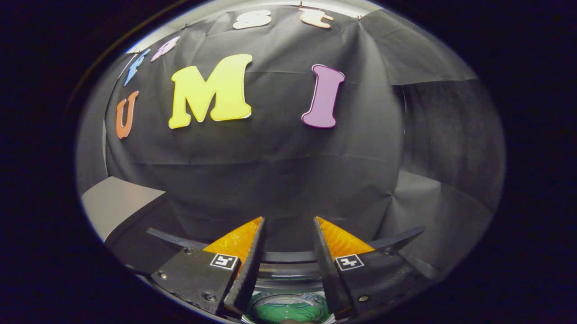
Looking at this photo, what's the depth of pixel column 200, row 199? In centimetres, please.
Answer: Pixel column 200, row 199 sits about 53.2 cm away.
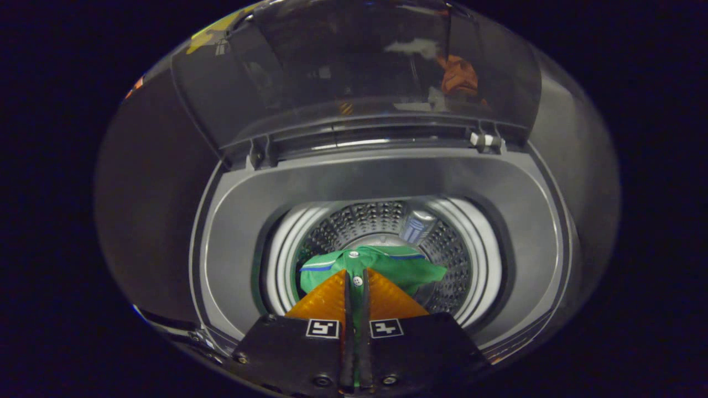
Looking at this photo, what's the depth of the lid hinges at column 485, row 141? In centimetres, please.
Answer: The lid hinges at column 485, row 141 sits about 12.5 cm away.
